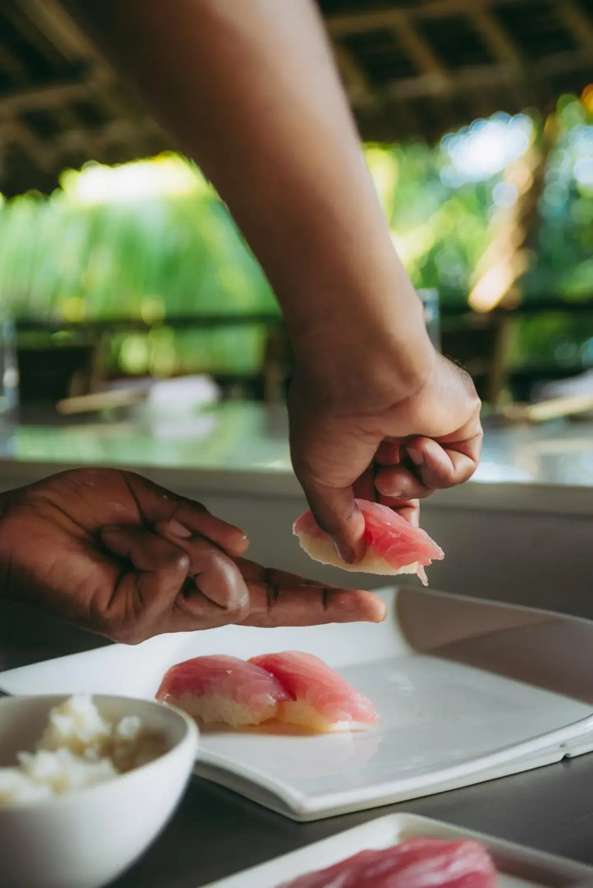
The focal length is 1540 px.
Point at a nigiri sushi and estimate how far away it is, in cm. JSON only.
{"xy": [380, 542], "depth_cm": 63.8}
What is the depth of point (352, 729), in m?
0.635
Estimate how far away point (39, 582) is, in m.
0.646
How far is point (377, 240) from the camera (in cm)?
52.6
